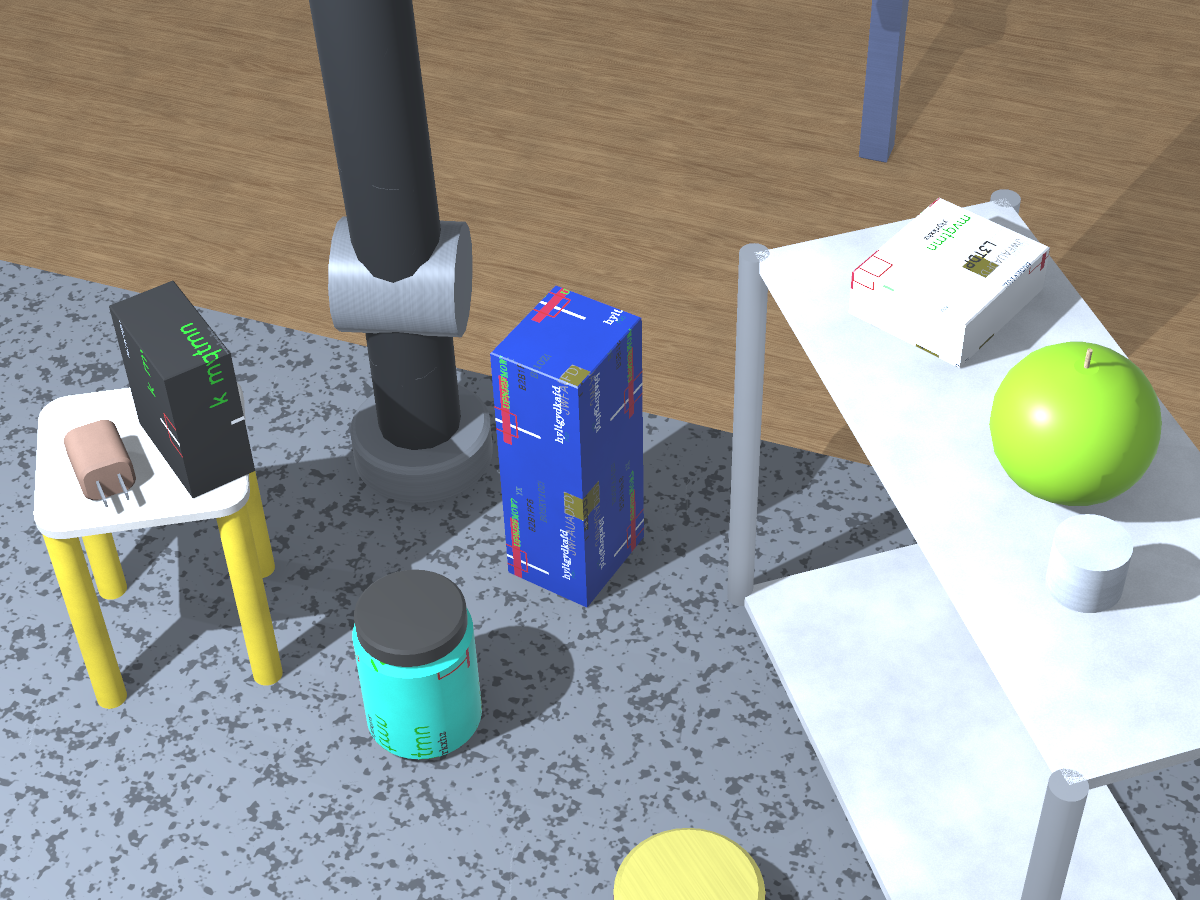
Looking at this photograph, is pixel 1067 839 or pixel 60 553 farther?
pixel 60 553

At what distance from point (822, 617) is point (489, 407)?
1.017ft

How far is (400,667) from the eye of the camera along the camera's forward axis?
44.54 inches

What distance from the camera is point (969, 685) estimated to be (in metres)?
1.21

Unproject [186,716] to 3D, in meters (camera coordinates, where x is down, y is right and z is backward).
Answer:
(0.168, -0.260, -1.221)

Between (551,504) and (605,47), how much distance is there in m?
1.84

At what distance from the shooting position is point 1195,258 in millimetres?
2560

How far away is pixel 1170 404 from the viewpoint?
7.750 feet

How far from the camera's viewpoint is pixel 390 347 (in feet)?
4.18

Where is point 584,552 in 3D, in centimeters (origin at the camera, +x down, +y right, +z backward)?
(6.6, -1.0, -123.9)

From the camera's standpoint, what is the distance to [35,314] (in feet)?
4.94

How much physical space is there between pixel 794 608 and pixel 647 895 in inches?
9.99

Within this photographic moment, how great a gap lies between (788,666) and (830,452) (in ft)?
3.63

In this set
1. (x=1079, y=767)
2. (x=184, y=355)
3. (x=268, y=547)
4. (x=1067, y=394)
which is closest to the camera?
(x=1079, y=767)

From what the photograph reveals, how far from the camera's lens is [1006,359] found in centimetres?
101.1

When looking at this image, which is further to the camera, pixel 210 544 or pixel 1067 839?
pixel 210 544

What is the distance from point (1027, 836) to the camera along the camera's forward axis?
3.718 ft

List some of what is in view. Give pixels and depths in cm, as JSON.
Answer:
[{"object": "cylinder", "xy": [1088, 563], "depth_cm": 87.0}]
